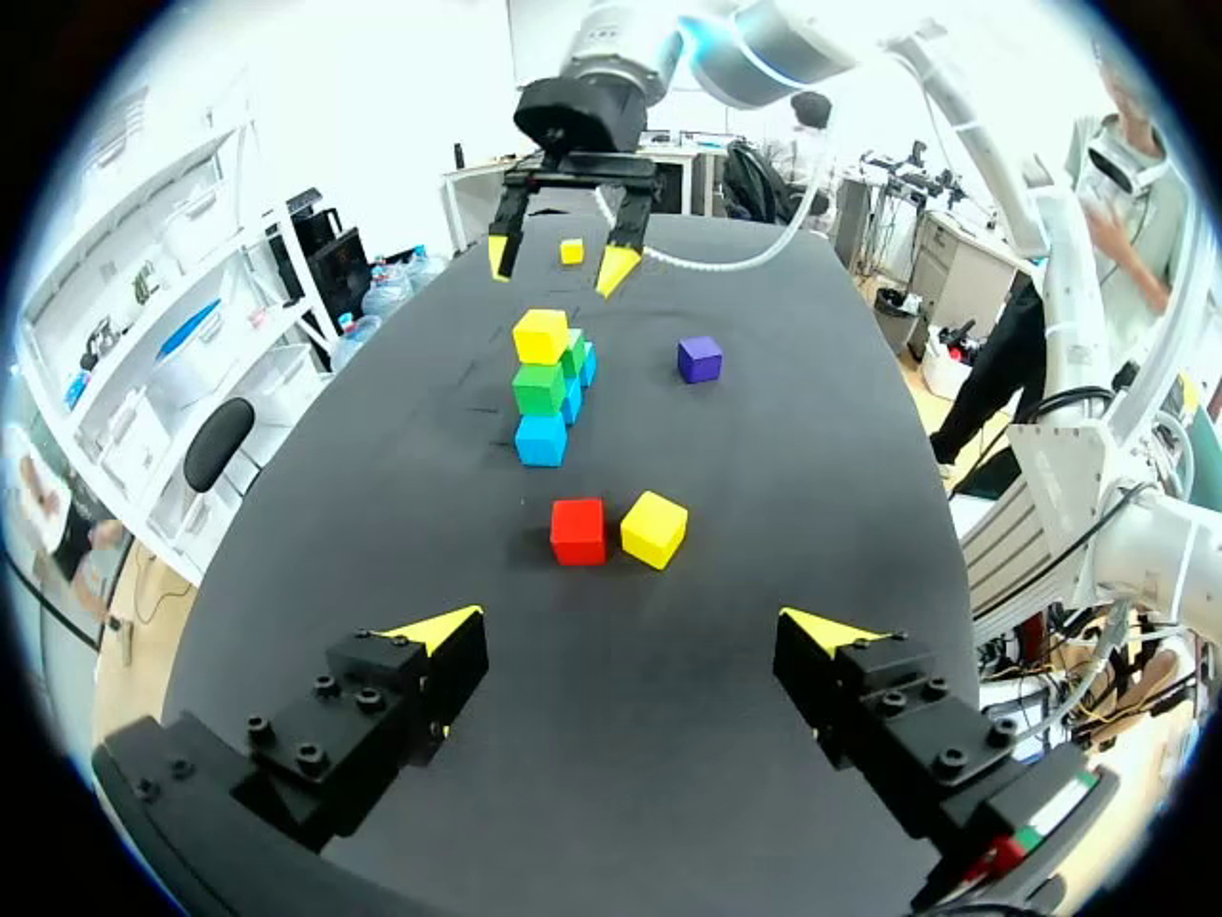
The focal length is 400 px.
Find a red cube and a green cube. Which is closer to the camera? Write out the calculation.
Red cube: pixel (579, 535), depth: about 23.5 cm
Green cube: pixel (537, 383), depth: about 27.5 cm
Compare the depths: 23.5 < 27.5
Closer to the camera: red cube
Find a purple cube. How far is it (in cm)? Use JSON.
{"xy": [697, 352], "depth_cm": 34.4}
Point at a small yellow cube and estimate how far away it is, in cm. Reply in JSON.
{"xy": [569, 249], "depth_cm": 54.1}
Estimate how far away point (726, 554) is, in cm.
25.3
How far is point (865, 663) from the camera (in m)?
0.061
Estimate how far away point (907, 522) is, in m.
0.257
